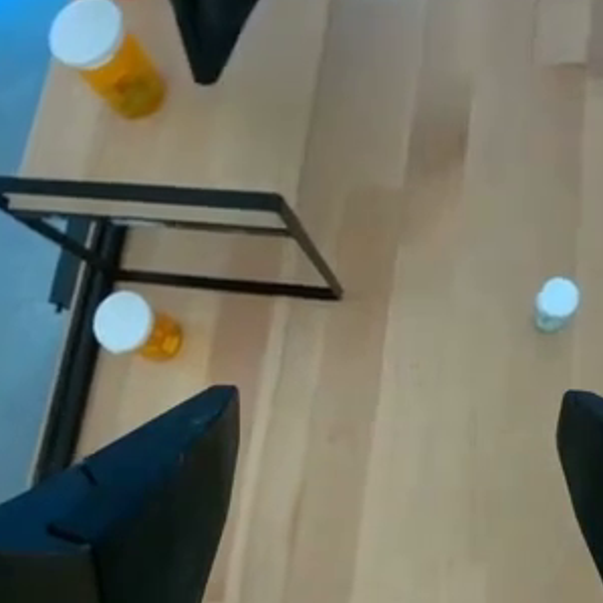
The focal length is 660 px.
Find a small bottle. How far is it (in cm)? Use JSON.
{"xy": [97, 49], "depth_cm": 38.2}
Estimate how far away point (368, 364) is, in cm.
50.9
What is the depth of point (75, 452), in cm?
53.2
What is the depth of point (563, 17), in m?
0.563
